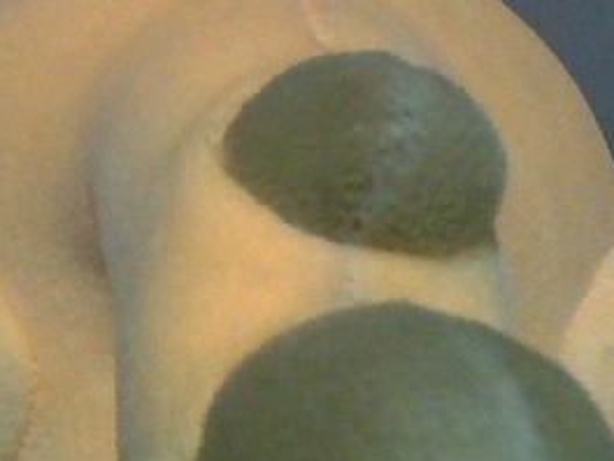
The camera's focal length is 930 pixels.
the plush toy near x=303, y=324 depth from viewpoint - 0.065 m.
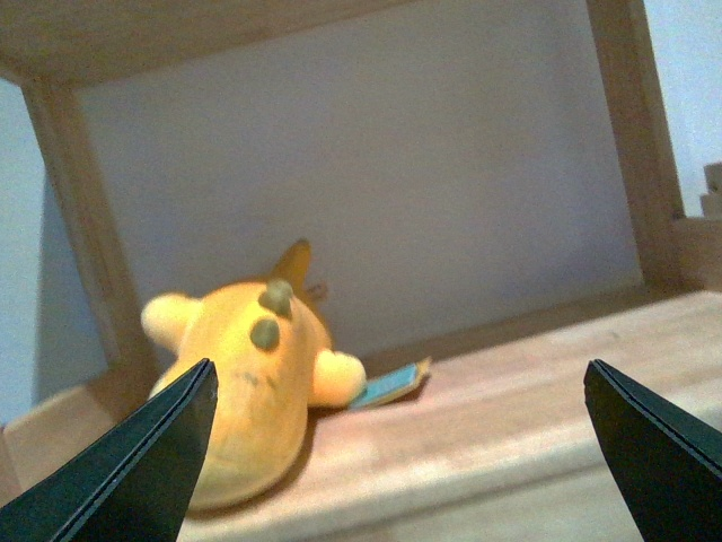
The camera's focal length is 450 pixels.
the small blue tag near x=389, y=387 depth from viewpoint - 0.397 m.
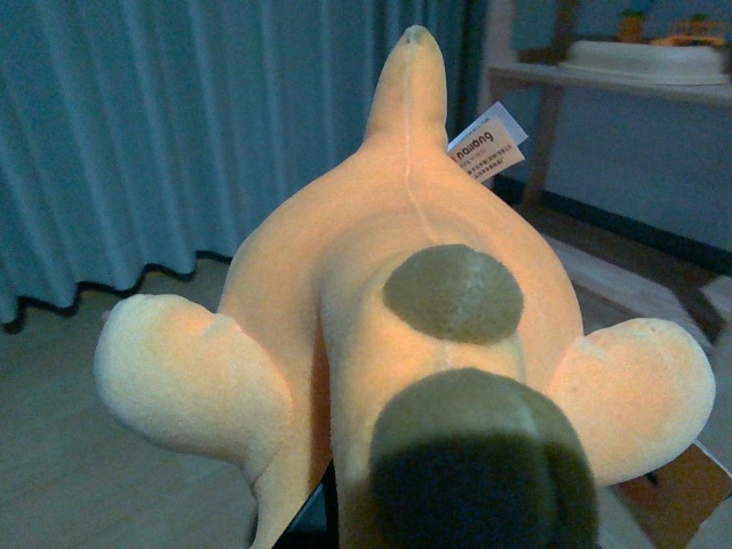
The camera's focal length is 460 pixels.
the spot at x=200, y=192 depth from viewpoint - 1.126 m.
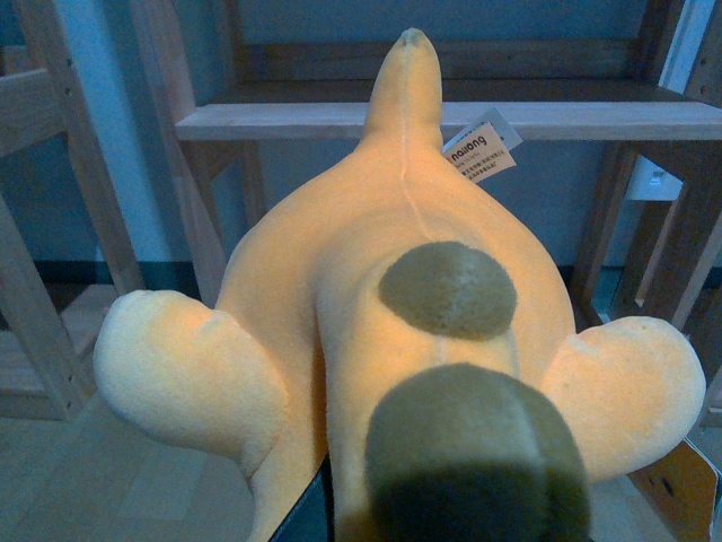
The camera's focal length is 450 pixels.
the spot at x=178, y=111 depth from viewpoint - 0.511 m.
